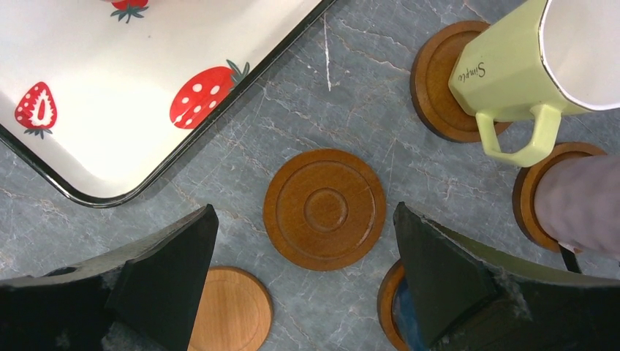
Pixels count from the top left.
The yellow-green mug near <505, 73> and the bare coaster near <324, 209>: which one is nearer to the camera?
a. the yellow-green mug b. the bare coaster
a.
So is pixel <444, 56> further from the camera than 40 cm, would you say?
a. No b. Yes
a.
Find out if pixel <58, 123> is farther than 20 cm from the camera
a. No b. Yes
b.
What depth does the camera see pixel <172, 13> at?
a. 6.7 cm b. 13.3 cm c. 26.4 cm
c.
